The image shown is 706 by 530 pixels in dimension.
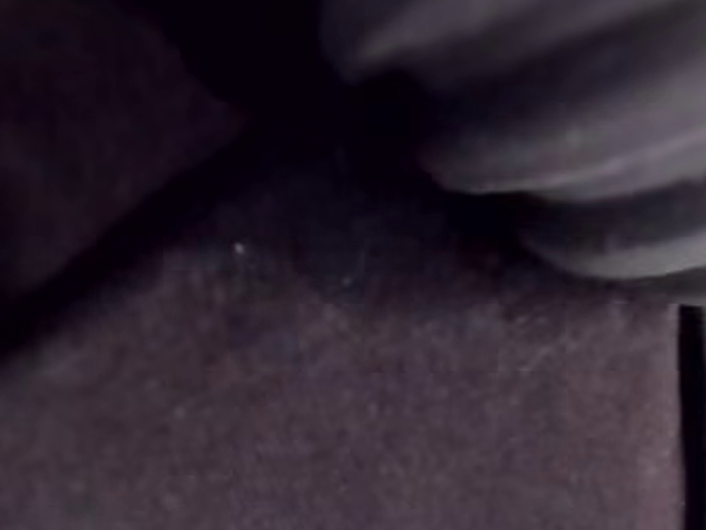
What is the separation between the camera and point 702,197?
0.204 ft

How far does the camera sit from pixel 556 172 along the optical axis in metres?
0.062

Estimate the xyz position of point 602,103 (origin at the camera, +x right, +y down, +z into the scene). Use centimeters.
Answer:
(2.2, -1.4, 5.7)

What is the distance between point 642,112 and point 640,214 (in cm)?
1.2

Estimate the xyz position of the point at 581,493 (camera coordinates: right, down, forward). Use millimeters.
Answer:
(26, 26, 68)

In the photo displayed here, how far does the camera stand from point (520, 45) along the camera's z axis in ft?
0.185

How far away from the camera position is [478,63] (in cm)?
5.9

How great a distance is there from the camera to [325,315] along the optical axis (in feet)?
0.212

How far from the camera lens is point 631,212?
6.5 cm

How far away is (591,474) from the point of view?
0.223ft

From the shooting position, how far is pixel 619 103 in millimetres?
57

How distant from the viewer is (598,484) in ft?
0.223

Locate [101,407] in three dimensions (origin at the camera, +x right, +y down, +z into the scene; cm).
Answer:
(-2.4, 1.4, 6.0)
